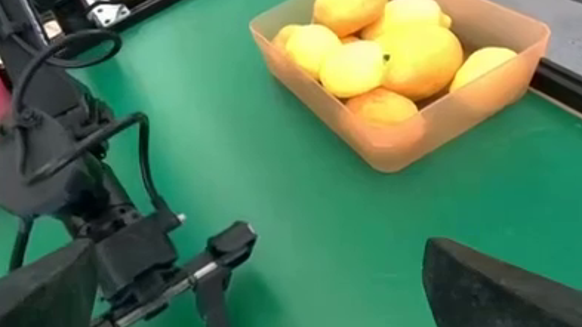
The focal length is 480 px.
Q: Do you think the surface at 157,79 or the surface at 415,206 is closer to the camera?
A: surface at 415,206
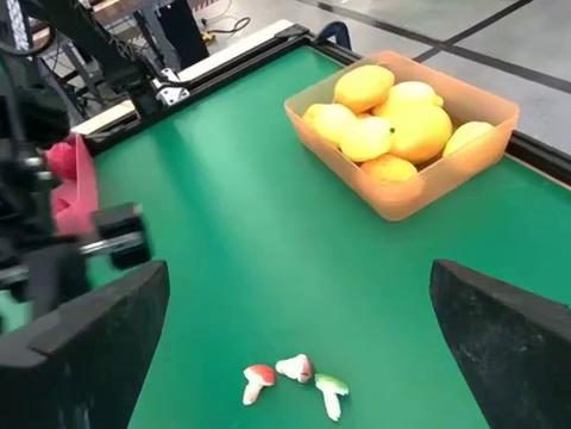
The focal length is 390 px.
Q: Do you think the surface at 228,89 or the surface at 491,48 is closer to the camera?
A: surface at 228,89
